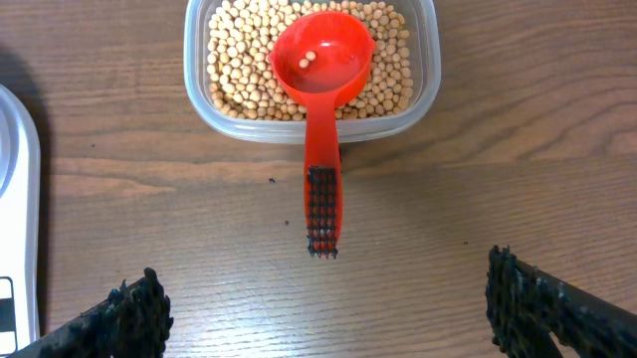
Query: What left-right shift would put the TCP in line with the scale located at (18, 134)?
Result: 218 millimeters to the left.
Query: Tell me the horizontal and vertical moves to align the end effector with the red plastic scoop located at (341, 49).
Result: 18 millimeters to the right, 59 millimeters up.
Query: I'm trying to aim at the bowl located at (249, 129) — tell me the sideways and up/down shift.
Result: 40 millimeters to the left, 16 millimeters up.
